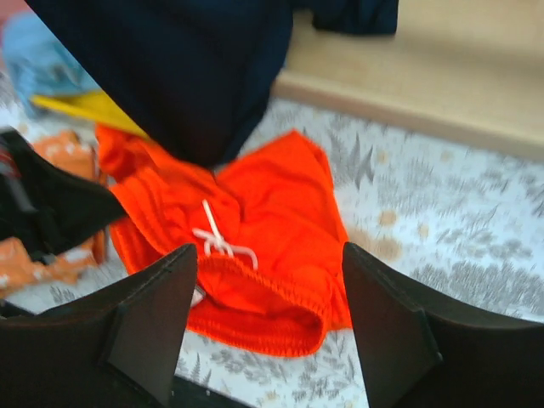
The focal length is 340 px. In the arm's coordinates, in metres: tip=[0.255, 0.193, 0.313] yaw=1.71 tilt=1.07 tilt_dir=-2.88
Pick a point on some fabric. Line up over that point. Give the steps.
Fabric: pixel (301, 291)
Going straight down, the gripper lands at: (318, 262)
Gap right in the image ≈ -0.015 m
Gap up in the image ≈ -0.031 m
Image right, in the arm's axes = (cos(yaw), sin(yaw)) = (cos(1.71), sin(1.71)) = (-0.139, 0.990)
Image up, in the arm's axes = (-sin(yaw), cos(yaw)) = (-0.990, -0.139)
Move = gap right × image right + gap up × image up = -0.015 × (-0.139, 0.990) + (-0.031) × (-0.990, -0.139) = (0.033, -0.011) m
New position = tip + move = (0.255, 0.193) + (0.033, -0.011) = (0.288, 0.182) m
Length of the move = √(0.033² + (-0.011)²) = 0.035 m
Lined up to begin with (within 0.02 m)? 0.035 ≥ 0.02, so no
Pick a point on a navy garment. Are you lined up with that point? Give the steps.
Navy garment: pixel (189, 67)
Going straight down, the gripper lands at: (318, 262)
Gap right in the image ≈ -0.104 m
Gap up in the image ≈ 0.177 m
Image right, in the arm's axes = (cos(yaw), sin(yaw)) = (cos(1.71), sin(1.71)) = (-0.139, 0.990)
Image up, in the arm's axes = (-sin(yaw), cos(yaw)) = (-0.990, -0.139)
Move = gap right × image right + gap up × image up = -0.104 × (-0.139, 0.990) + 0.177 × (-0.990, -0.139) = (-0.161, -0.128) m
New position = tip + move = (0.255, 0.193) + (-0.161, -0.128) = (0.094, 0.065) m
Length of the move = √((-0.161)² + (-0.128)²) = 0.206 m
Lined up (within 0.02 m)? 0.206 ≥ 0.02, so no
